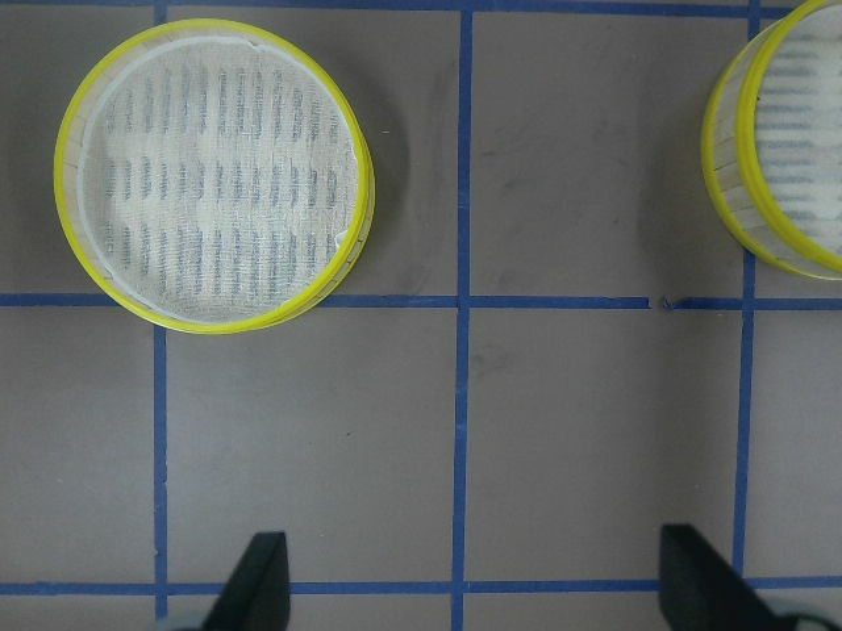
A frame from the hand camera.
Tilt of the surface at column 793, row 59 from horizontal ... 2 deg
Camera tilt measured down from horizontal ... 86 deg
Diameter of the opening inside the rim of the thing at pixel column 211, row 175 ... 20 cm
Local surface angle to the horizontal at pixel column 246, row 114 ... 5 deg
